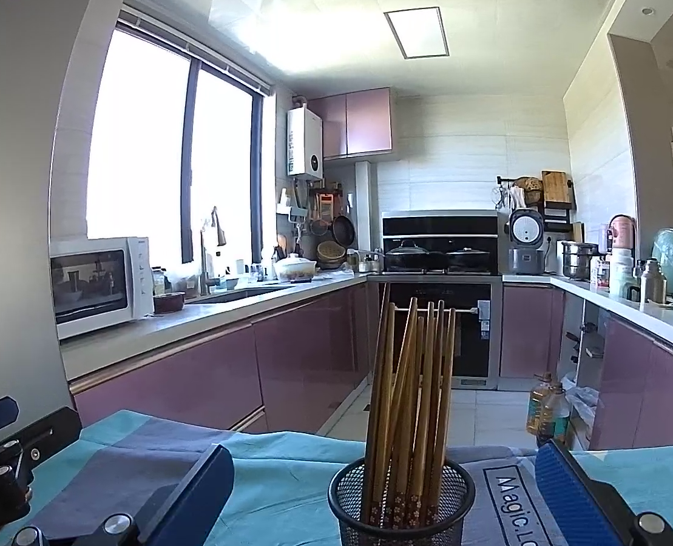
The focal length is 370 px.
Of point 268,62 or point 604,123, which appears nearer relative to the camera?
point 604,123

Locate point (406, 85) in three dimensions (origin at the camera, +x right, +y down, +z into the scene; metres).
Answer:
(0.484, -1.474, 2.579)

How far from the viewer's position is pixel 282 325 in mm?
1437

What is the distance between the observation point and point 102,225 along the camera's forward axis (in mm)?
1315

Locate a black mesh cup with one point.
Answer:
(402, 543)

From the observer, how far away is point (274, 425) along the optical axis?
4.354ft

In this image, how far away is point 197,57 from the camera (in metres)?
1.770

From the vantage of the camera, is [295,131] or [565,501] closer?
[565,501]

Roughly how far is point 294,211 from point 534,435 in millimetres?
2039

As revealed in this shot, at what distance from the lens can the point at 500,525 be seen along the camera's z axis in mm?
232

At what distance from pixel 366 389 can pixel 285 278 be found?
37.80 inches

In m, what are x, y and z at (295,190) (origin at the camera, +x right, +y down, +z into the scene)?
(-0.300, -0.602, 2.651)

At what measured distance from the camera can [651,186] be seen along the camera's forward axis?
49.41 inches

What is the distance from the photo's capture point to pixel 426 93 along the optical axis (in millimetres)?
2680

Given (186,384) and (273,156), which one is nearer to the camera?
(186,384)

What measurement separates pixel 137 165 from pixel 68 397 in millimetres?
1312

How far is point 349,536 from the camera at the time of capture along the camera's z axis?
164 mm

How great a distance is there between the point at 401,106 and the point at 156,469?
3060mm
